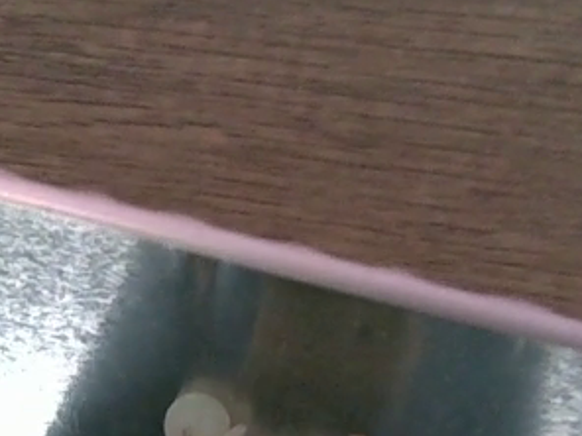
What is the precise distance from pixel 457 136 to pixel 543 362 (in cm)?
3.1

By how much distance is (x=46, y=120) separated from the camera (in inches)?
4.17

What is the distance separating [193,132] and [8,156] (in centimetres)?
2.7

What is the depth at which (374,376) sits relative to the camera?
0.331 ft

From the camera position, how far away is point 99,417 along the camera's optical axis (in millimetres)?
100

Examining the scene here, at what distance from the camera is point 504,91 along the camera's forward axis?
10.7cm

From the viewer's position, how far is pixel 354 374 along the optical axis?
0.101 metres

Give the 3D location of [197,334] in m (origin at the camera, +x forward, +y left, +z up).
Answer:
(0.101, 0.012, -0.016)

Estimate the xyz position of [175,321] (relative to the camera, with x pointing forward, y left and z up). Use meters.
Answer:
(0.101, 0.015, -0.014)

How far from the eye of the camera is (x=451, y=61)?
107 mm

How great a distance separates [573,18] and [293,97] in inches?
1.43

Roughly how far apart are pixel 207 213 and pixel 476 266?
0.036m

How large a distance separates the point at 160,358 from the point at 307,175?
3.2 centimetres

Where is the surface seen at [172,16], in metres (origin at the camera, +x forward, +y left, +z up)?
(0.107, 0.016, 0.027)

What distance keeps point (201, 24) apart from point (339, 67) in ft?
0.064

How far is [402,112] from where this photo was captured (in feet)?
0.349

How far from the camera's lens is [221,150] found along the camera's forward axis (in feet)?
0.348

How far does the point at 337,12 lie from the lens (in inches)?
4.22
